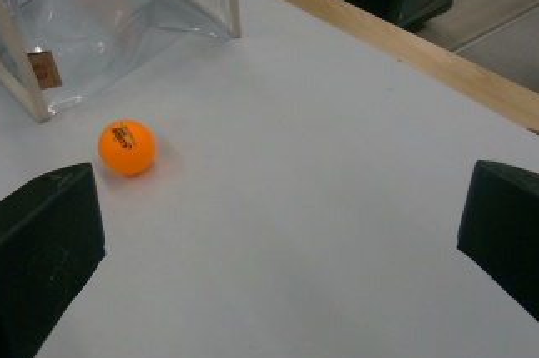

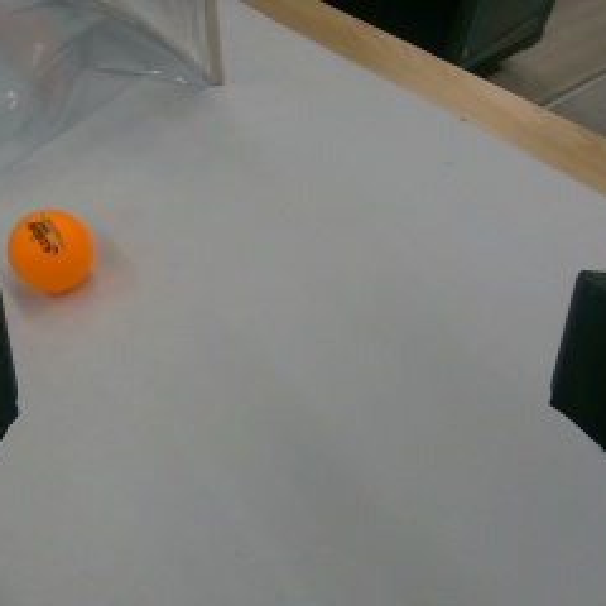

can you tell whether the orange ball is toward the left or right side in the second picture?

Left

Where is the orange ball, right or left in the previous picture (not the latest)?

Left

